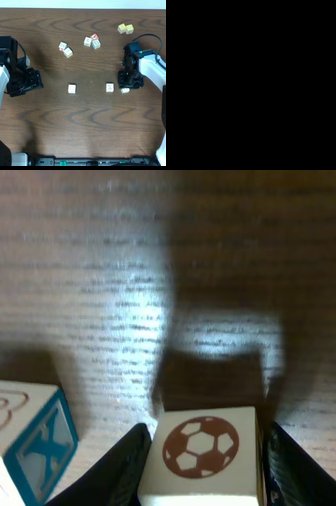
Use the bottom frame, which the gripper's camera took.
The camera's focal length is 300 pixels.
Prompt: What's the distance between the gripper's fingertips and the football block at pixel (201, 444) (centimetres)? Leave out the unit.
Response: 1.3

